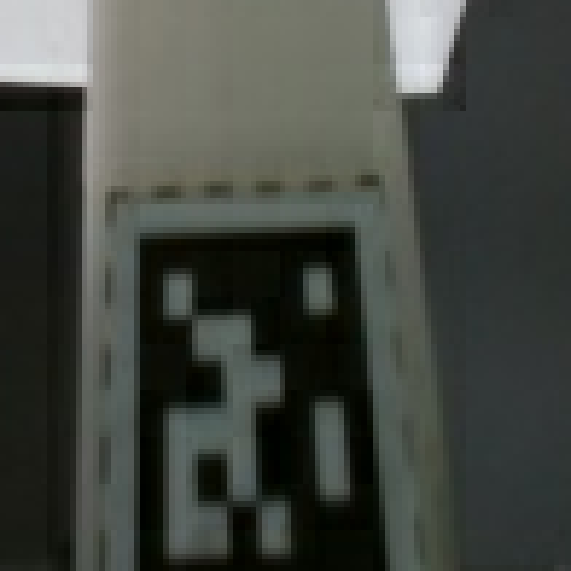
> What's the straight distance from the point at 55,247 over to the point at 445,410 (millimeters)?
123
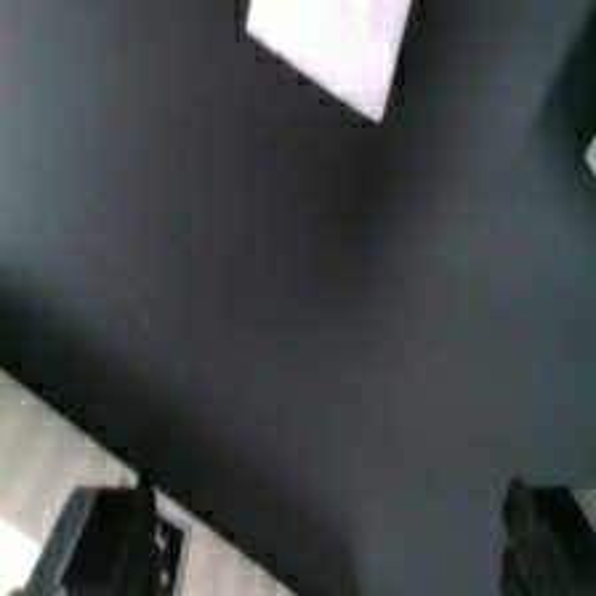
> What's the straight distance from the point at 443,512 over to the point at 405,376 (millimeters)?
34
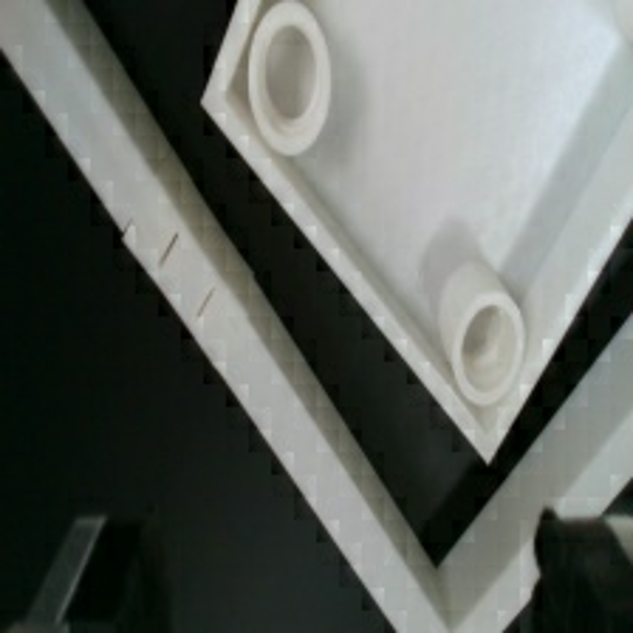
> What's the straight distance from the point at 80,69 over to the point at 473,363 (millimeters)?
195
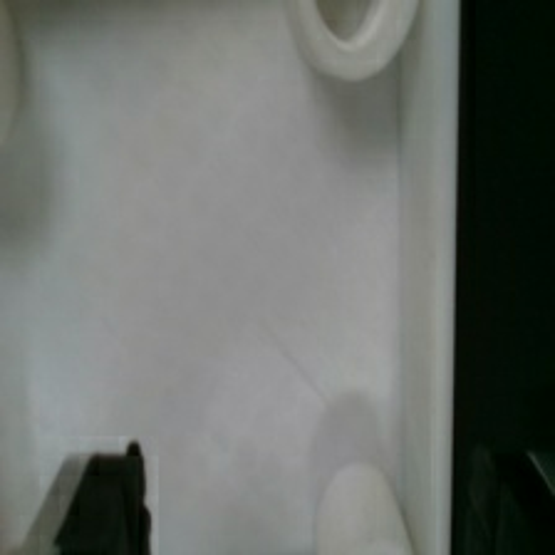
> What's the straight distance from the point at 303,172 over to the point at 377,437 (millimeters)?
66
